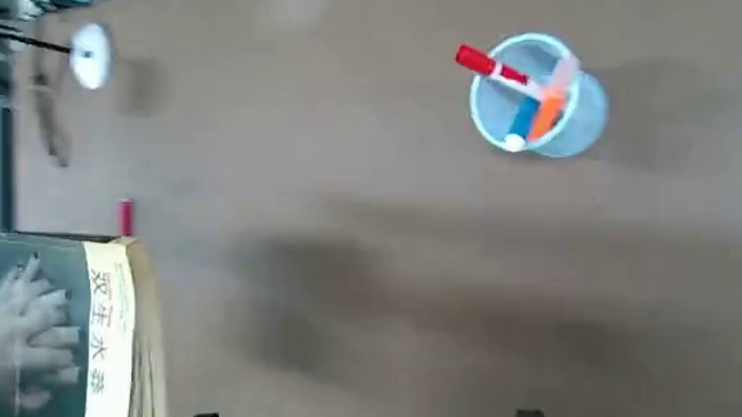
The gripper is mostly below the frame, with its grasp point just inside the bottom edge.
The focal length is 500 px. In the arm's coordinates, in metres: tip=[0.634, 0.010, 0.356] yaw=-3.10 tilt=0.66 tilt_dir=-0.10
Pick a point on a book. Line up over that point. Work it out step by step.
Book: pixel (66, 353)
Where the gripper would land: (637, 291)
Gap right in the image ≈ -0.338 m
Gap up in the image ≈ -0.039 m
Image right, in the arm's axes = (cos(yaw), sin(yaw)) = (cos(-3.10), sin(-3.10)) = (-0.999, -0.042)
Image up, in the arm's axes = (-sin(yaw), cos(yaw)) = (0.042, -0.999)
Move = gap right * image right + gap up * image up = -0.338 * (-0.999, -0.042) + (-0.039) * (0.042, -0.999) = (0.336, 0.053) m
Target = tip + move = (0.634, 0.010) + (0.336, 0.053) = (0.970, 0.063) m
Length of the move = sqrt(0.336^2 + 0.053^2) = 0.340 m
Lined up to begin with (within 0.02 m)? 0.340 >= 0.02, so no
